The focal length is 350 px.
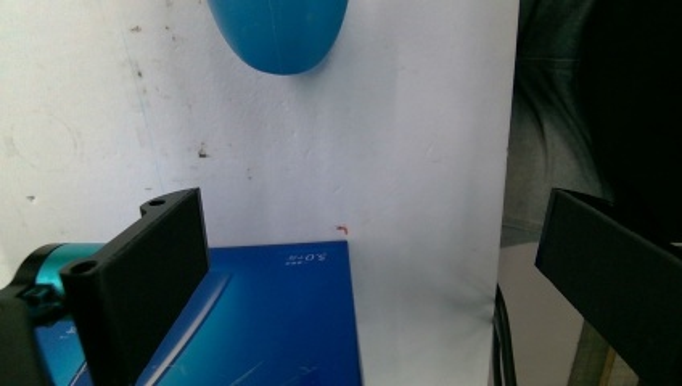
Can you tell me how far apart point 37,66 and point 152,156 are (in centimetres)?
10.2

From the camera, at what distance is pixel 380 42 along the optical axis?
266 millimetres

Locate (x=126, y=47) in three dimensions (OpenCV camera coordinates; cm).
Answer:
(-16.2, -11.0, 26.1)

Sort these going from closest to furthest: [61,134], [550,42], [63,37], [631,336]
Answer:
[631,336]
[63,37]
[61,134]
[550,42]

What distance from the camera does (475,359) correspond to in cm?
36.8

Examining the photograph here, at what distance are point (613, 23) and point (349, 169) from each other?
0.978ft

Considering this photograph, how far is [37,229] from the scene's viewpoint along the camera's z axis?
30.5cm

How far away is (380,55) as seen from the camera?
26.9cm

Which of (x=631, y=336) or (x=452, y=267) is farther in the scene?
(x=452, y=267)

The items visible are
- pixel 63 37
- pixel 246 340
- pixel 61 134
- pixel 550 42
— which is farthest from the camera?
pixel 550 42

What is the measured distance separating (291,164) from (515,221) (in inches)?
11.35

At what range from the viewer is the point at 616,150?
36.0 cm

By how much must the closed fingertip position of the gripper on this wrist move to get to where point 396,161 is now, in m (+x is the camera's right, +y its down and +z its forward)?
(0.037, -0.029, 0.185)

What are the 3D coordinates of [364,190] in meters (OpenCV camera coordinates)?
(0.020, -0.002, 0.303)

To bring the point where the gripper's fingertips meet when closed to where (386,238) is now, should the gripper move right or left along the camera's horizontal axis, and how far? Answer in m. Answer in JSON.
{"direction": "right", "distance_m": 0.032}

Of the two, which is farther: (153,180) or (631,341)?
(153,180)

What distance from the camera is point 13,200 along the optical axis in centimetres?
29.6

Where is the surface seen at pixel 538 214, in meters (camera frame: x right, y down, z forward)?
(0.235, 0.026, 0.416)

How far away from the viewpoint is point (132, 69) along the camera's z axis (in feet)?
0.87

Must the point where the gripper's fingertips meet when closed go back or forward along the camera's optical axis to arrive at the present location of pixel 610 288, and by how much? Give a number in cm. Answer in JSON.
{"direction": "back", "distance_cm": 3.5}

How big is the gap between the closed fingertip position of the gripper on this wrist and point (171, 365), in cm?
15.5

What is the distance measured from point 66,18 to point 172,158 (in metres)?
0.12

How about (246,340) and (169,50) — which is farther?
(169,50)

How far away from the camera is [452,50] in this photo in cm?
27.0

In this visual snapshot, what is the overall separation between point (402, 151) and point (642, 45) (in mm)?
249

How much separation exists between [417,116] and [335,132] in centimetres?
6.8

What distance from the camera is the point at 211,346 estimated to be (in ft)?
0.65
